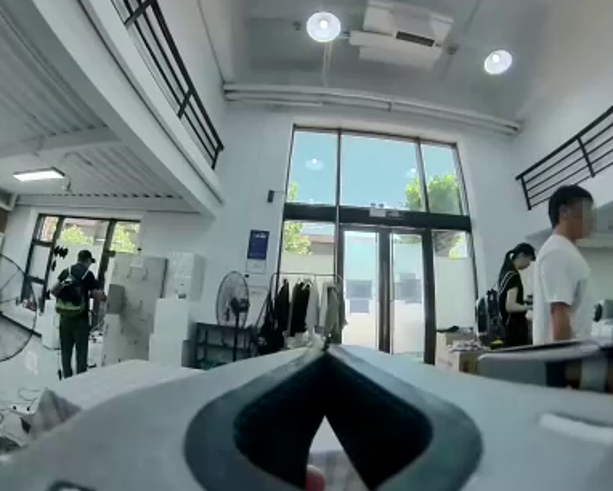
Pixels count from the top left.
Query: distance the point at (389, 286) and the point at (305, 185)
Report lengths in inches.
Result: 89.8in
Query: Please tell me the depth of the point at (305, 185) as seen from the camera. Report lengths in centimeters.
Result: 422.2cm
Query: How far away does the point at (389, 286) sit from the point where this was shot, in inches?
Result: 152.0in
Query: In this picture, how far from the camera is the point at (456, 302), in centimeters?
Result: 379.9cm
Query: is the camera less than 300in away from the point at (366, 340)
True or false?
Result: true
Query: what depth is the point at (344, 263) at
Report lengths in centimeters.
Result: 394.5cm
